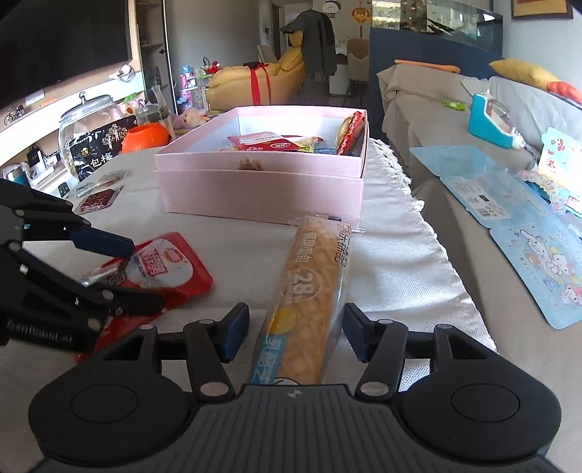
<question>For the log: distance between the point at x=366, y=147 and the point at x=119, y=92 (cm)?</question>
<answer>242.5 centimeters</answer>
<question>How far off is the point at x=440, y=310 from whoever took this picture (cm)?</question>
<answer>15.3 centimeters</answer>
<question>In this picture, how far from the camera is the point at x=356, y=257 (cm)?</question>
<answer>20.1 centimeters</answer>
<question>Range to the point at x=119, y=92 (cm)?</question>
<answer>165.8 centimeters</answer>
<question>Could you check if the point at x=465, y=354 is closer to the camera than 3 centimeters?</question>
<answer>no</answer>
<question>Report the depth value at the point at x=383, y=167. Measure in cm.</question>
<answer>33.4 centimeters</answer>
